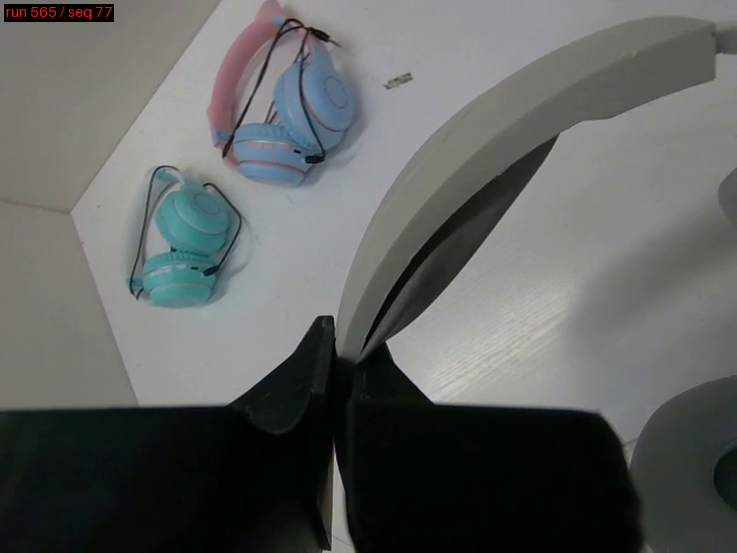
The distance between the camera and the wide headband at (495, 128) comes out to 8 cm.
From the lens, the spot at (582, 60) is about 8 cm away.
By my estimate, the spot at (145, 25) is 59 cm from the camera.
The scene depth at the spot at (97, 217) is 72 cm.
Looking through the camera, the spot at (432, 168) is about 9 cm away.
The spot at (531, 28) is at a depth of 40 cm.
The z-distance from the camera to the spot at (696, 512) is 16 cm.
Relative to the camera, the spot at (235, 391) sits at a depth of 54 cm.
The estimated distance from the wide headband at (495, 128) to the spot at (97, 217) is 79 cm.
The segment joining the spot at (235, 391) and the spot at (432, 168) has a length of 51 cm.
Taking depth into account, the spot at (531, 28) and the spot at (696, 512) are 39 cm apart.
